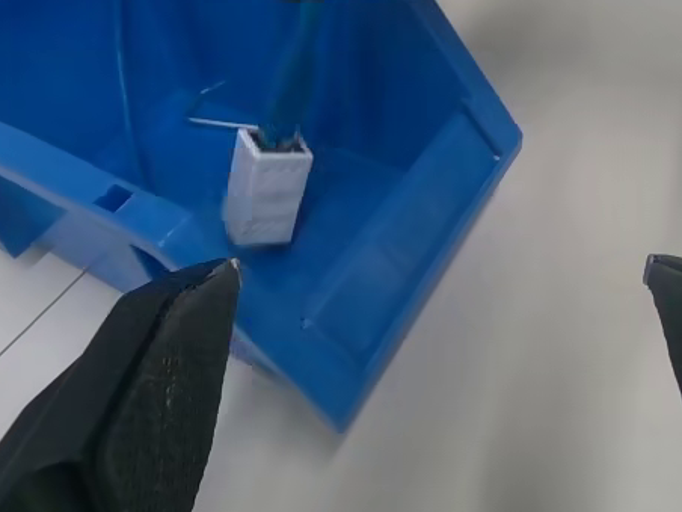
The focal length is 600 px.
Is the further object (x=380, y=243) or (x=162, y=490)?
(x=380, y=243)

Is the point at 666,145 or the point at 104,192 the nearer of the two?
the point at 104,192

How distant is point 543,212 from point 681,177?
6.3 centimetres

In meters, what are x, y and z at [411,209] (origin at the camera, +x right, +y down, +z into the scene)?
(0.020, -0.013, 0.167)

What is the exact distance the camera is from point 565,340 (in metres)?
0.19

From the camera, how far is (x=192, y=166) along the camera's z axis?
24.2 centimetres

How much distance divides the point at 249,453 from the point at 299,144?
0.315ft

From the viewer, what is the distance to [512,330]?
18.9cm

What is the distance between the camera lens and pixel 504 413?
0.568ft

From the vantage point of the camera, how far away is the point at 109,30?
23.3 cm

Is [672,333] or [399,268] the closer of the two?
[672,333]

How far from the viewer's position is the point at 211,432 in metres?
0.09

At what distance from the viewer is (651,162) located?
0.759 ft

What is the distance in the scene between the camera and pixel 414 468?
16.5 cm

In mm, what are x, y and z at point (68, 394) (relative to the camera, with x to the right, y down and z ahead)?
(-28, 15, 66)

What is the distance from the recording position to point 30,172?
143mm

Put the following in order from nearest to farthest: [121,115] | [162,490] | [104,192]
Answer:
[162,490] → [104,192] → [121,115]

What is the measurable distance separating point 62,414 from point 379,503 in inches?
4.52

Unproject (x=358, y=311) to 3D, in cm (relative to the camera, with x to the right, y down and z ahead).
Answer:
(0.5, 1.4, 15.4)

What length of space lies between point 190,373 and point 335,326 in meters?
0.07

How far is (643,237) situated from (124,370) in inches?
7.73

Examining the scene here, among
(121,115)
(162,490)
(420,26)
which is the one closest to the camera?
(162,490)

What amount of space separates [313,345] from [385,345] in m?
0.03
